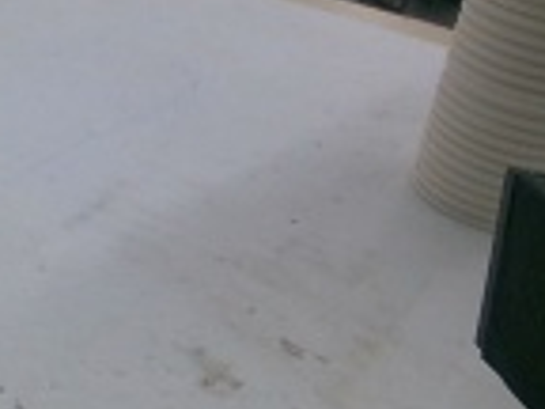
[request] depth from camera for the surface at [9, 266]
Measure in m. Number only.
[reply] 0.276
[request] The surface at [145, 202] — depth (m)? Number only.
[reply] 0.335
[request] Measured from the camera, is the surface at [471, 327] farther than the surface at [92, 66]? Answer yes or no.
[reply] No.
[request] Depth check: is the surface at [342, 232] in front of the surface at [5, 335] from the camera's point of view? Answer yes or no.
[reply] No.
